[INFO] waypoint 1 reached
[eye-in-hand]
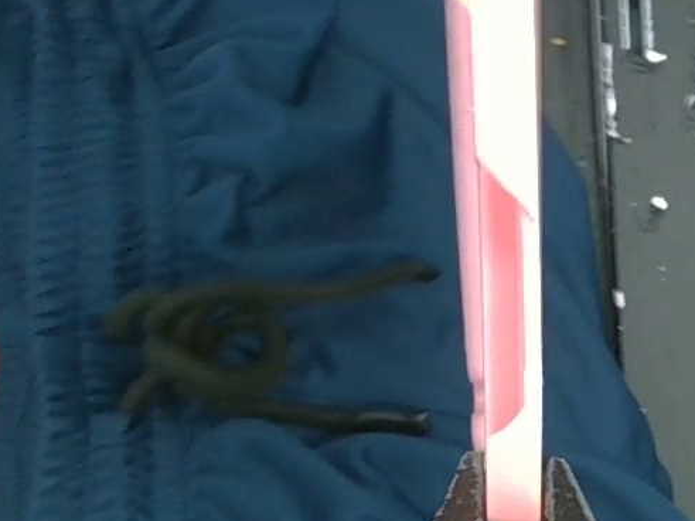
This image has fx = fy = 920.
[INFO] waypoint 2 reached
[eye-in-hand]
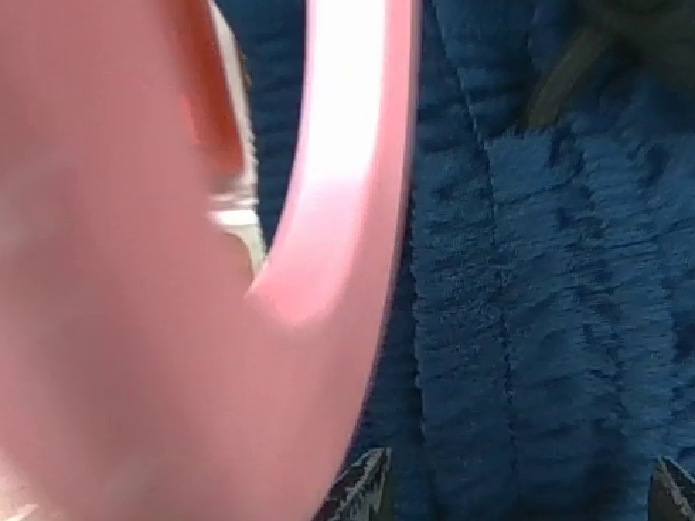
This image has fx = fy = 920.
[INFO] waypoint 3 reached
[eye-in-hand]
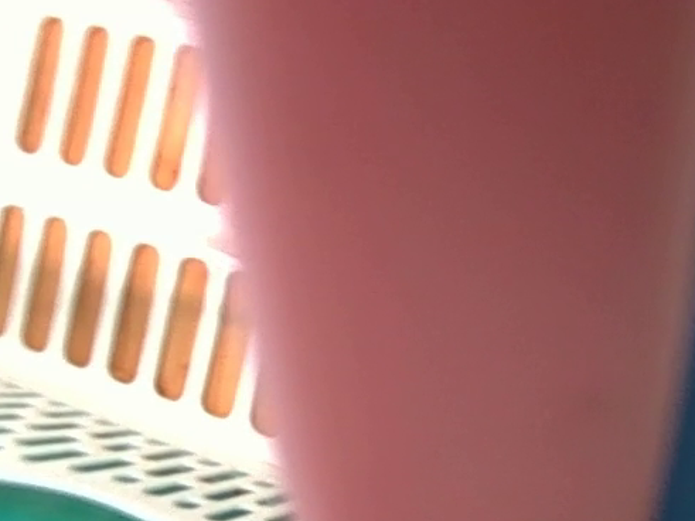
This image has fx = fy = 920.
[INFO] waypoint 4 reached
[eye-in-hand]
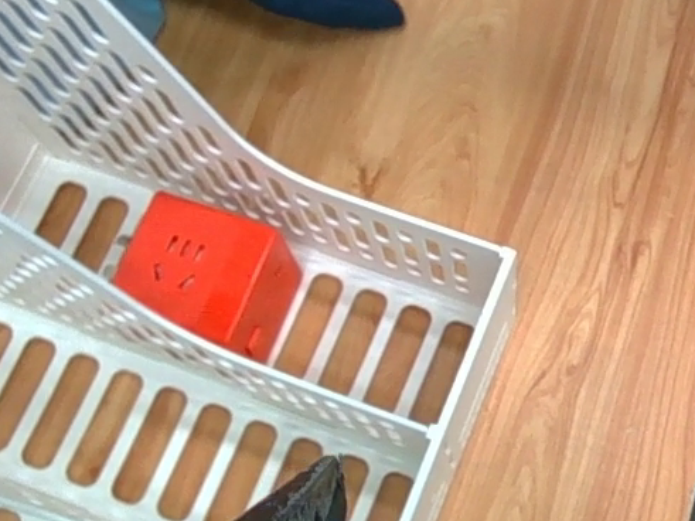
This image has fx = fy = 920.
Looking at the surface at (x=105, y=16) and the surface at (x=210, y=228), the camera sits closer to the surface at (x=105, y=16).
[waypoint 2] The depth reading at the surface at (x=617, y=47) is 5 inches.
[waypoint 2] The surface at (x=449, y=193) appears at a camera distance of 5 inches.
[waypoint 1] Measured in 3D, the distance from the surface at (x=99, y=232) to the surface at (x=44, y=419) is 2 inches.
